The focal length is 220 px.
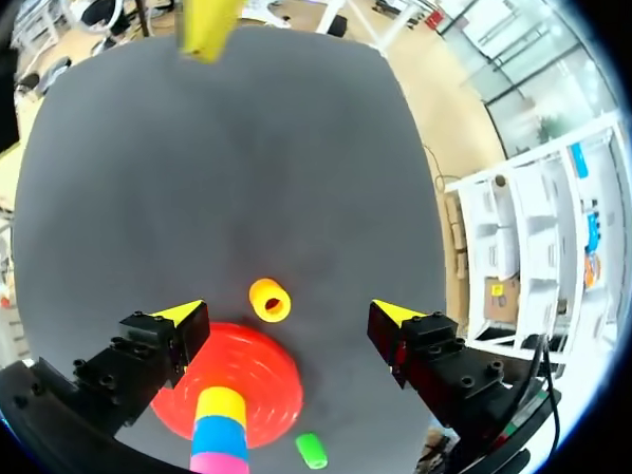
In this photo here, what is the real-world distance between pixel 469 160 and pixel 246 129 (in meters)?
2.04

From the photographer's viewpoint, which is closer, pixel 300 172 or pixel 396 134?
pixel 300 172

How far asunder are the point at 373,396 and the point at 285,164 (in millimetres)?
321

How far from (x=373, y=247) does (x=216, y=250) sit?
0.568 ft

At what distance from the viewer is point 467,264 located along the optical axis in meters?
1.26

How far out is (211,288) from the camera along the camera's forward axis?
0.20 m

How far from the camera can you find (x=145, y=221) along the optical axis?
6.98 inches

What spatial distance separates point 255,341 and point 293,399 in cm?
8.0

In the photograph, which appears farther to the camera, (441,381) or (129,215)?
(129,215)

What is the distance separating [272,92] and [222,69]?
81mm

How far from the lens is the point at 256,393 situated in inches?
6.89

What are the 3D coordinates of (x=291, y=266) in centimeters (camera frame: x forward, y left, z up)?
(22.4, 2.5, -3.0)

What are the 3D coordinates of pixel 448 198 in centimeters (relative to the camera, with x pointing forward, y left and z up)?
(132.2, -91.3, 24.6)

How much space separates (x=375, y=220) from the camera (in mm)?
262

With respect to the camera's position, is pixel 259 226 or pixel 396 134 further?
pixel 396 134

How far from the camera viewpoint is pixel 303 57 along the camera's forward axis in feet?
0.83

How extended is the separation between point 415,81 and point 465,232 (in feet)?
4.42

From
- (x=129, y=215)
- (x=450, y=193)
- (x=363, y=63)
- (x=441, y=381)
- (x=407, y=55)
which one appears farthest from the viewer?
(x=407, y=55)

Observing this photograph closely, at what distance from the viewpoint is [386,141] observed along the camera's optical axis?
281 mm

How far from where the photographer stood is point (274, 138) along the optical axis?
0.23 m

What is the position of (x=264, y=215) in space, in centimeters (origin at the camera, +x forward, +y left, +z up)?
(22.0, 5.1, 2.1)

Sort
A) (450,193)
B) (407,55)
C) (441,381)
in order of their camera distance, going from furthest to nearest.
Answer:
1. (407,55)
2. (450,193)
3. (441,381)

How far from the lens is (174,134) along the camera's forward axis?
0.630 feet
